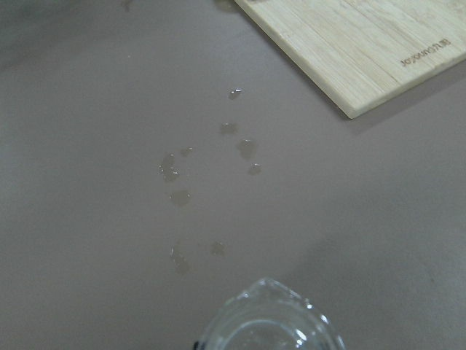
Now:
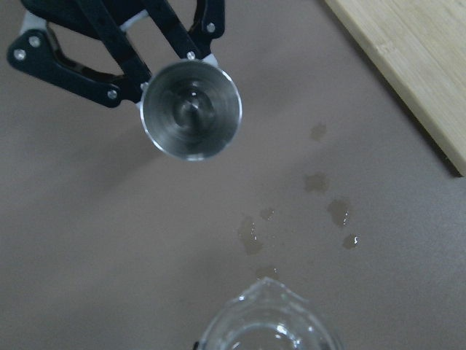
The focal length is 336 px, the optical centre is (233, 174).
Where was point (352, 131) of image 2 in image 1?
[262, 92]
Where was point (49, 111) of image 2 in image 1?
[23, 88]
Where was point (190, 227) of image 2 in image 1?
[119, 163]
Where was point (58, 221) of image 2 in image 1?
[10, 162]
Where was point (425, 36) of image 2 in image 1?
[317, 26]
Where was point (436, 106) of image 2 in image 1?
[324, 67]
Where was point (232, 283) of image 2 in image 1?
[148, 204]
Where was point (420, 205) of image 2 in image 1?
[315, 141]
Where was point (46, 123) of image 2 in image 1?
[19, 96]
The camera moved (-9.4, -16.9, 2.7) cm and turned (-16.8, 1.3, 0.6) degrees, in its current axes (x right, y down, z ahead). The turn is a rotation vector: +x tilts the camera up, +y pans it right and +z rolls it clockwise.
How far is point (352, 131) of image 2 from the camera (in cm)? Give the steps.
Match in image 1: (262, 92)
Lens distortion: small
Corrected for the turn = (262, 92) rotated by (16.8, -1.3, -0.6) degrees = (256, -24)
Shift in y = -24 - 131 = -155 px
Pixels from centre = -24 - 174 = -198 px
Depth = (focal length * move down - pixels from centre * move ahead) / shift = (336 * (-16.9) - (-198) * 2.7) / (-155) = (-5678.4 - (-534.6)) / (-155) = -5143.8 / (-155) = 33.2 cm
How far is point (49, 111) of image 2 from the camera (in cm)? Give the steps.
Match in image 1: (23, 88)
Lens distortion: small
Corrected for the turn = (23, 88) rotated by (16.8, -1.3, -0.6) degrees = (-18, -29)
Shift in y = -29 - 111 = -140 px
Pixels from centre = -29 - 174 = -203 px
Depth = (focal length * move down - pixels from centre * move ahead) / shift = (336 * (-16.9) - (-203) * 2.7) / (-140) = (-5678.4 - (-548.1)) / (-140) = -5130.3 / (-140) = 36.6 cm
